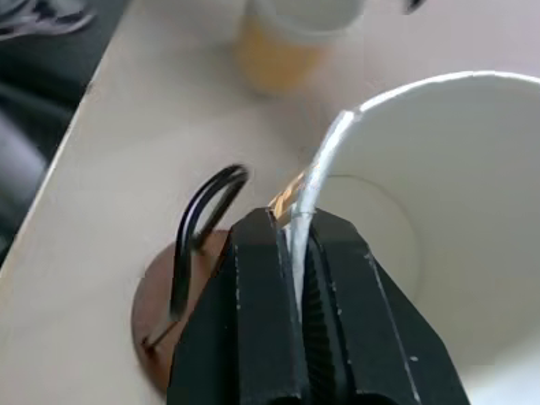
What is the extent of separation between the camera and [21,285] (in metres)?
0.289

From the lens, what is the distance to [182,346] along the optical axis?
0.211ft

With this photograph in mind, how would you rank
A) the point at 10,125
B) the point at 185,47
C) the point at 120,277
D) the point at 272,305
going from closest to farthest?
the point at 272,305 < the point at 120,277 < the point at 185,47 < the point at 10,125

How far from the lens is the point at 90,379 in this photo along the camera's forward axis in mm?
284

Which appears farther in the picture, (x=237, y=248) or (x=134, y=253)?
(x=134, y=253)

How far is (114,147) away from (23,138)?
0.713 ft

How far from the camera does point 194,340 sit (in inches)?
2.56

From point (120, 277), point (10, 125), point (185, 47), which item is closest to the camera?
point (120, 277)

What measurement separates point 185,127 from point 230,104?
0.124 ft

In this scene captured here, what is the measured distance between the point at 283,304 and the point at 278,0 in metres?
0.291

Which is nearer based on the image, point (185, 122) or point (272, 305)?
point (272, 305)

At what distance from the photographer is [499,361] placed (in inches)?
5.16

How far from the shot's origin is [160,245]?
32.1cm

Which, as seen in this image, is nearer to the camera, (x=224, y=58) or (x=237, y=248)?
(x=237, y=248)

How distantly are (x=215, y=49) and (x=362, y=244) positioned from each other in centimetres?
33.5

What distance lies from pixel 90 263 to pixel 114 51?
0.492 feet

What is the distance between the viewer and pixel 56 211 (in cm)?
30.9

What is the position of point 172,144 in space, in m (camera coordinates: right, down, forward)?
(-0.063, -0.037, 0.349)

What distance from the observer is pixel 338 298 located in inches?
2.65

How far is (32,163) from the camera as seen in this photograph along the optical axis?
0.497 meters

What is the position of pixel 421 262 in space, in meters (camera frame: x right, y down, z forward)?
(0.041, 0.016, 0.153)

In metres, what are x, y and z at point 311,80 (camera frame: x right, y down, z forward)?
(0.031, -0.090, 0.399)

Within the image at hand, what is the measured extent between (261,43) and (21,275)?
0.642 feet
